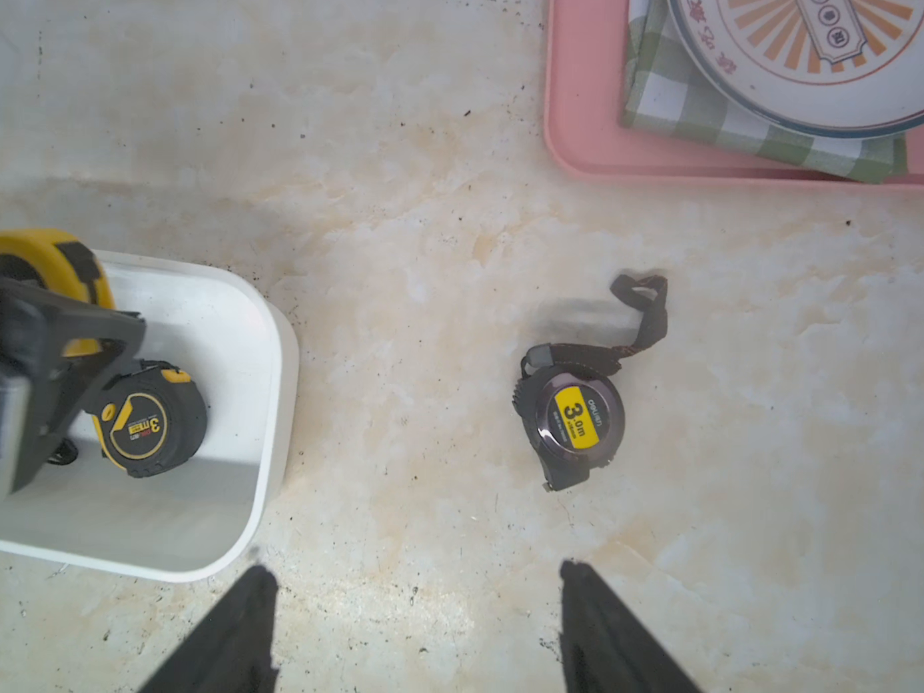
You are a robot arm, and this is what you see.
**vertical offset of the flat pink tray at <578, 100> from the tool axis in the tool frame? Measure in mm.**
up: 75 millimeters

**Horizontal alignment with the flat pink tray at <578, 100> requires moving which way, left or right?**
right

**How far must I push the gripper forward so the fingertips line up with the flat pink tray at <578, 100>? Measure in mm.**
264 millimeters

